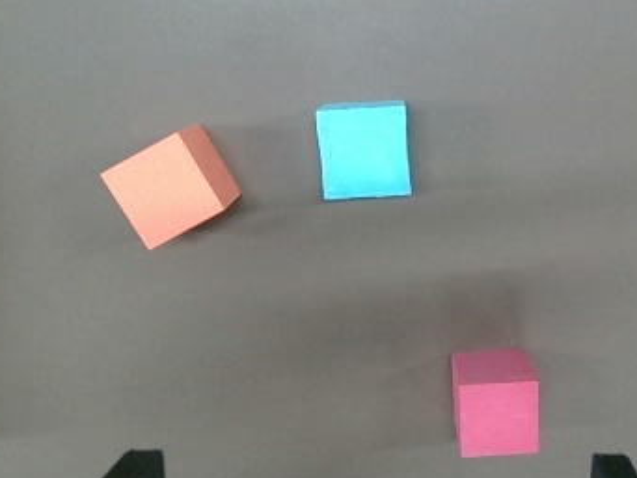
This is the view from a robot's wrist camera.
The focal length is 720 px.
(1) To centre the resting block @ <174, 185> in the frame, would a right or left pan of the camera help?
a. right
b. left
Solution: b. left
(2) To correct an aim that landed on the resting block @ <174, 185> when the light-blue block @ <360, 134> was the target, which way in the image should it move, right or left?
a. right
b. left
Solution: a. right
